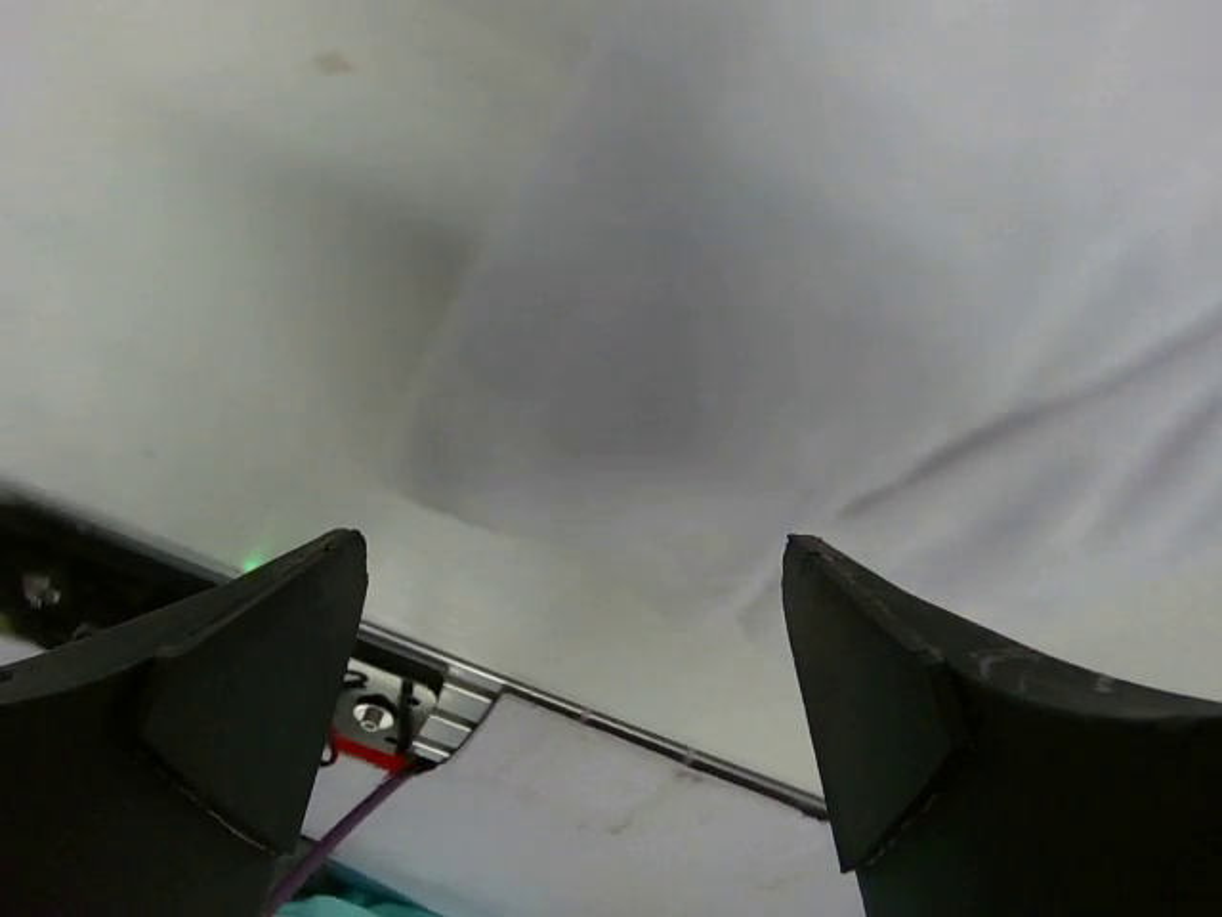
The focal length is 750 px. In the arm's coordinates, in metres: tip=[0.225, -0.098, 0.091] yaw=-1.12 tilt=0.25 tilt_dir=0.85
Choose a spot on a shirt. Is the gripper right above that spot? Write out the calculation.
Shirt: pixel (860, 287)
Where the gripper would land: (608, 351)
Error right in the image ≈ 0.064 m
Error up in the image ≈ 0.024 m
Image right, in the arm's axes = (cos(yaw), sin(yaw)) = (cos(-1.12), sin(-1.12)) = (0.436, -0.900)
Image up, in the arm's axes = (-sin(yaw), cos(yaw)) = (0.900, 0.436)
Move = error right × image right + error up × image up = 0.064 × (0.436, -0.900) + 0.024 × (0.900, 0.436) = (0.050, -0.047) m
Goal = tip + move = (0.225, -0.098) + (0.050, -0.047) = (0.275, -0.145) m
Distance to move = √(0.050² + (-0.047)²) = 0.069 m
Lined up (within 0.02 m)? 0.069 ≥ 0.02, so no
